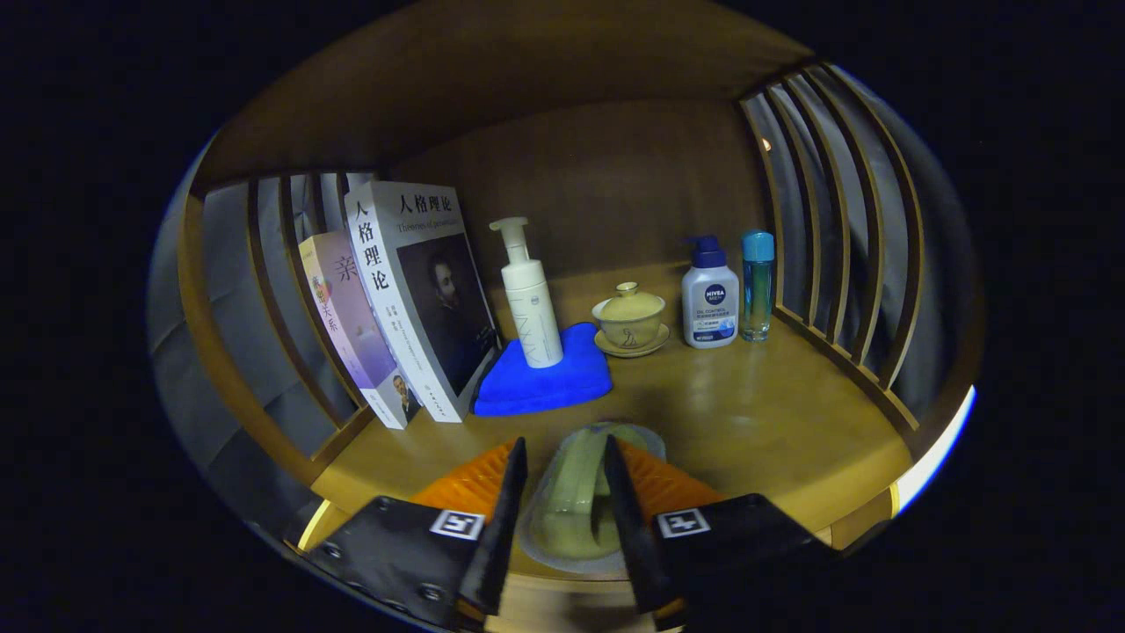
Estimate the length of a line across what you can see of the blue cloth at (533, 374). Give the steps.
Physical size ≈ 13.0 cm
Opposite edges: (479, 389), (604, 356)
Apparent size = √((604 - 479)² + (389 - 356)²) = 129 px
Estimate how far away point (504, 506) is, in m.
0.075
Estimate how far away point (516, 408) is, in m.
0.256
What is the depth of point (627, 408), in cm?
24.0
